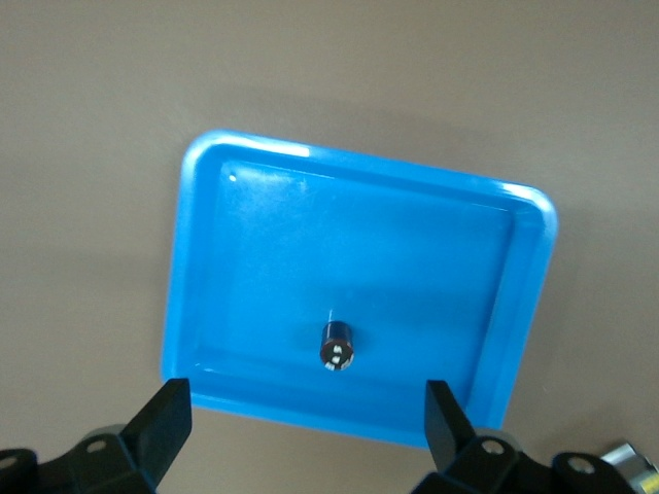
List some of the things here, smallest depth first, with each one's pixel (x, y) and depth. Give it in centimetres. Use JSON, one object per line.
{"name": "small black cylinder", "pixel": [337, 352], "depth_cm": 35.7}
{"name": "blue plastic tray", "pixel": [311, 286], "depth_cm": 39.2}

